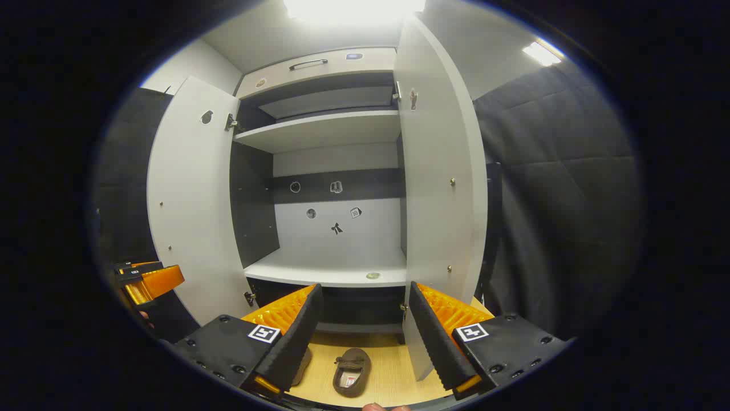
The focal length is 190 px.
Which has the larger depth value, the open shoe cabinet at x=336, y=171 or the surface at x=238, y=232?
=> open shoe cabinet at x=336, y=171
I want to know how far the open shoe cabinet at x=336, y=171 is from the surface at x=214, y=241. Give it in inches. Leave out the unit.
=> 19.3
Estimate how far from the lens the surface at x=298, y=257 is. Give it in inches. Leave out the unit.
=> 22.3
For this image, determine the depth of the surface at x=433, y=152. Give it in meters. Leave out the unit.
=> 0.199
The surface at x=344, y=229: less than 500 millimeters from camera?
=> No.
